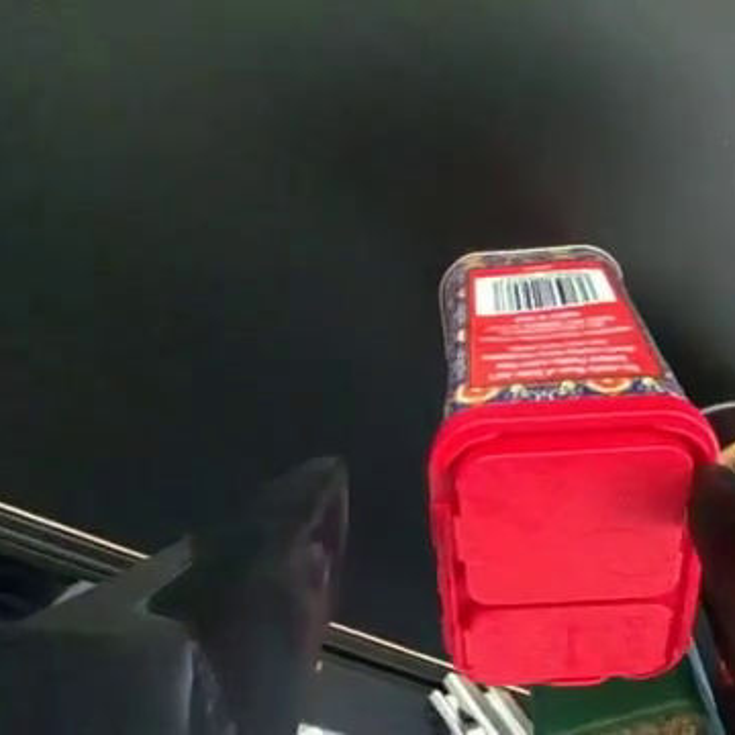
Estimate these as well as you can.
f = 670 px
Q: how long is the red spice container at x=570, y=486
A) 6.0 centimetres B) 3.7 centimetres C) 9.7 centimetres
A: C
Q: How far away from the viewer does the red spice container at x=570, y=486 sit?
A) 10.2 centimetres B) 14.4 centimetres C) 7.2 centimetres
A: A
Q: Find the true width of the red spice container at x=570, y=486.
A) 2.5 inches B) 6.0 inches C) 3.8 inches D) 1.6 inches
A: D
